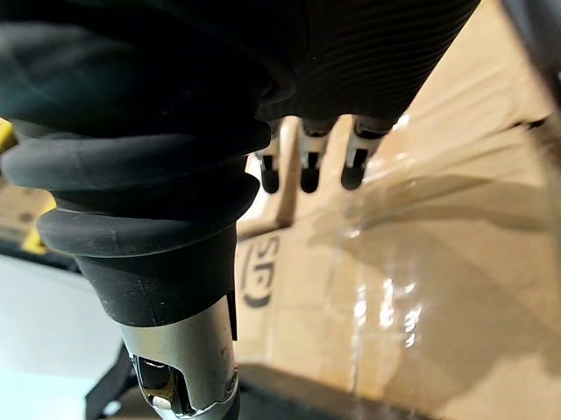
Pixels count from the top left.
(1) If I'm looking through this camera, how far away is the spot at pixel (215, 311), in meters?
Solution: Roughly 0.078 meters.
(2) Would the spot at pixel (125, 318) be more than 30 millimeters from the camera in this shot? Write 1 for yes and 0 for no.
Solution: 1
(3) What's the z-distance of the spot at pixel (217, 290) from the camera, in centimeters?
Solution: Roughly 7.9 centimeters.
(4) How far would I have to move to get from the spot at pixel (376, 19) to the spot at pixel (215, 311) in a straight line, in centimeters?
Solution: Roughly 8.6 centimeters.
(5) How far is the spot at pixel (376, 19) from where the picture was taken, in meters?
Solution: Roughly 0.060 meters.
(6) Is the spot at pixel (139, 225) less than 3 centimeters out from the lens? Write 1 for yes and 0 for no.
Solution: 0
